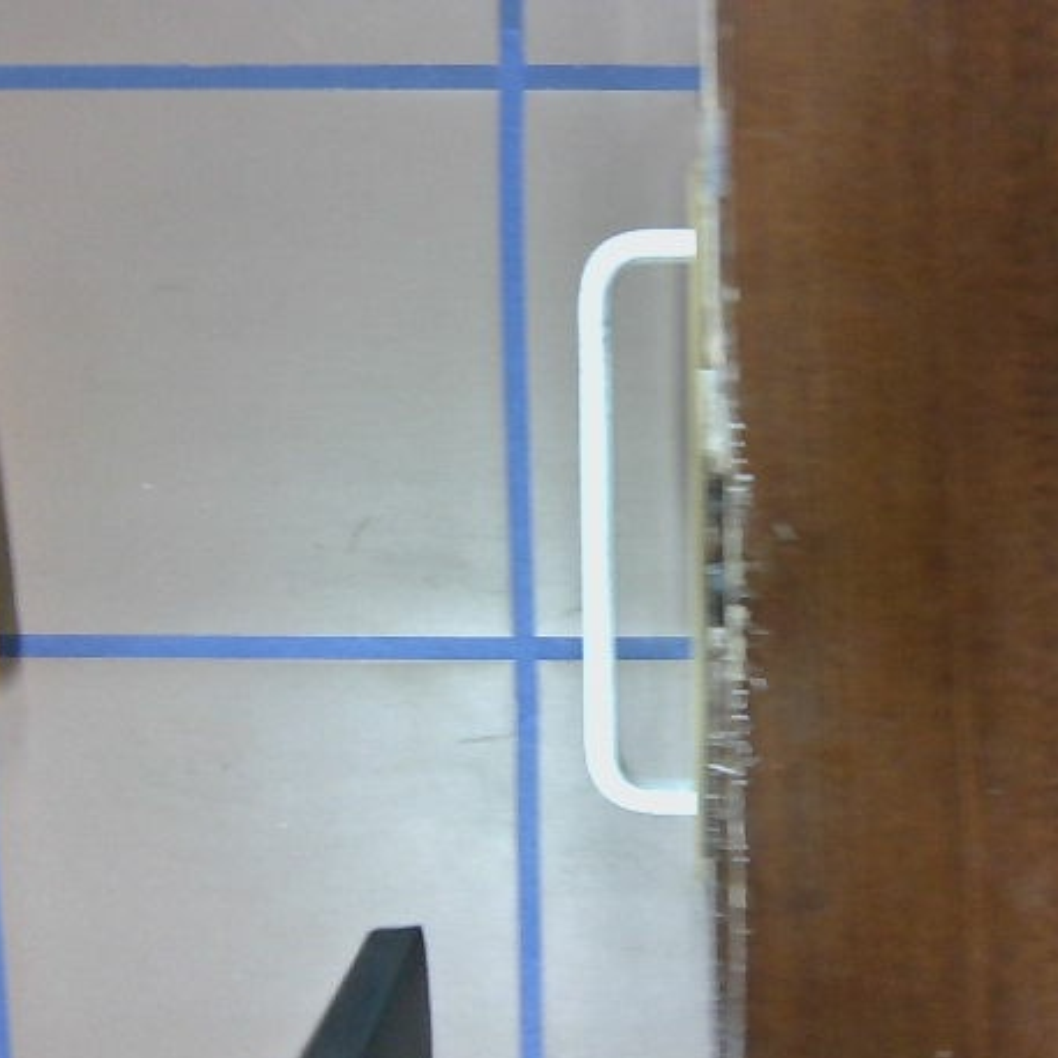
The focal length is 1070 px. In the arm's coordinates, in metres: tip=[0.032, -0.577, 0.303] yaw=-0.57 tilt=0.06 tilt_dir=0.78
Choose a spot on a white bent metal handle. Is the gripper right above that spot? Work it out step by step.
White bent metal handle: at (654, 244)
Where the gripper would land: (713, 774)
Error right in the picture: about -0.012 m
Error up in the picture: about 0.138 m
Picture right, in the arm's axes = (cos(yaw), sin(yaw)) = (cos(-0.57), sin(-0.57)) = (0.842, -0.540)
Picture up, in the arm's axes = (-sin(yaw), cos(yaw)) = (0.540, 0.842)
Move = error right * picture right + error up * picture up = -0.012 * (0.842, -0.540) + 0.138 * (0.540, 0.842) = (0.064, 0.123) m
Goal = tip + move = (0.032, -0.577) + (0.064, 0.123) = (0.096, -0.454) m
Length of the move = sqrt(0.064^2 + 0.123^2) = 0.139 m
Lined up (within 0.02 m)? 0.139 >= 0.02, so no
